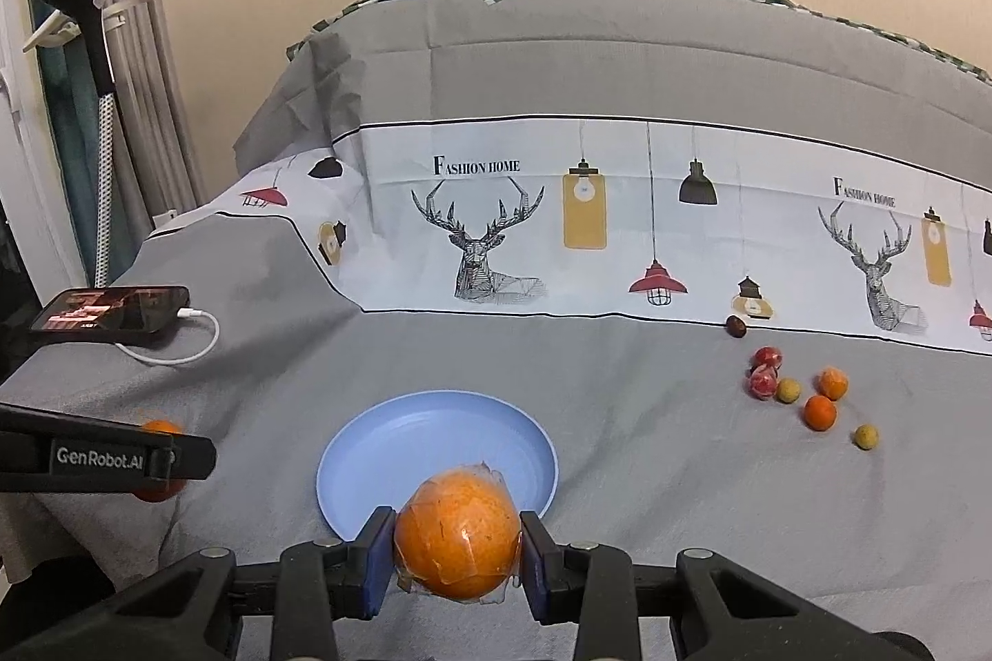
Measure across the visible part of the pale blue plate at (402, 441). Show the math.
Actual size: about 20.6 cm
Edge pixels: (317, 475), (551, 444)
Apparent size = sqrt((551 - 317)^2 + (475 - 444)^2) = 236 px
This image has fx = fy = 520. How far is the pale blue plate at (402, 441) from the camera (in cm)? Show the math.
Distance = focal length * actual size / apparent size = 520 * 20.6 / 236 = 45.4 cm
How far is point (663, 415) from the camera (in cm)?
49.0
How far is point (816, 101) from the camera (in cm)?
55.6
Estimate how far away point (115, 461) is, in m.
0.125
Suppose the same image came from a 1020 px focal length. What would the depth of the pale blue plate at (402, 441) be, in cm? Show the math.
Distance = focal length * actual size / apparent size = 1020 * 20.6 / 236 = 89.0 cm
